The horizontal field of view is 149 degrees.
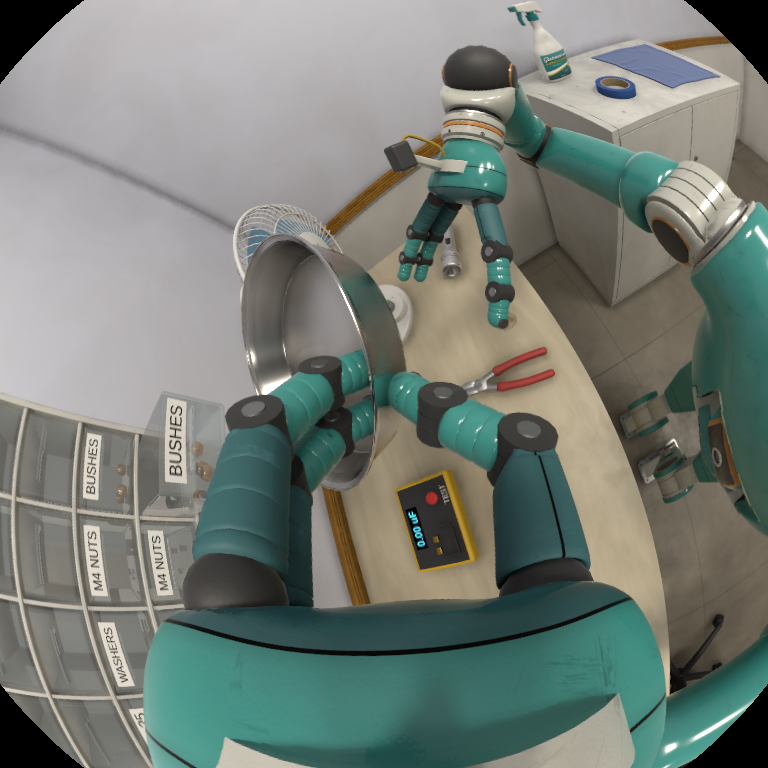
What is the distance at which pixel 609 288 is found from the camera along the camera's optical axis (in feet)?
2.985

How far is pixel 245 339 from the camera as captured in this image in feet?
0.678

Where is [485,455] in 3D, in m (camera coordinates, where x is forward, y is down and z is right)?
(0.085, 0.022, 0.031)

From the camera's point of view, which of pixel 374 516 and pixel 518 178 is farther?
pixel 518 178

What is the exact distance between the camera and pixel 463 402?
0.323ft

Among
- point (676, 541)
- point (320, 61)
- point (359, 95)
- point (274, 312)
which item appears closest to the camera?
point (274, 312)

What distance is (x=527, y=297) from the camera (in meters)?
0.481

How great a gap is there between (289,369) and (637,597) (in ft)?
1.899

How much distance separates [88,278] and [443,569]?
2.958ft

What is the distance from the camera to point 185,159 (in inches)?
20.96

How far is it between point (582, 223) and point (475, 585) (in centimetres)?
116.7

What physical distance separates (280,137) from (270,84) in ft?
0.576

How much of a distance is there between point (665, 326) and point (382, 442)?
1431 millimetres

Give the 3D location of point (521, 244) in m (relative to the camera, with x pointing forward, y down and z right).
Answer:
(1.200, -0.673, 0.663)

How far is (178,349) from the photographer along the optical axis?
496 millimetres

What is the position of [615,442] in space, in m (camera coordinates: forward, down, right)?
(0.343, 0.089, 0.351)

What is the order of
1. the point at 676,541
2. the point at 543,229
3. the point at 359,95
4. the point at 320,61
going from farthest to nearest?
the point at 543,229, the point at 676,541, the point at 359,95, the point at 320,61

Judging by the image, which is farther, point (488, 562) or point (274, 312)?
point (488, 562)

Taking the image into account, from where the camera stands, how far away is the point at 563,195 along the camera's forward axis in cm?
78.2

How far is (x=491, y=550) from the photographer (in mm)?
418

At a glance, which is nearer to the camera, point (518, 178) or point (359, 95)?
point (359, 95)

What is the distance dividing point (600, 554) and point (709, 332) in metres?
0.346

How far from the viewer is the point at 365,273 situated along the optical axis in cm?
12.9
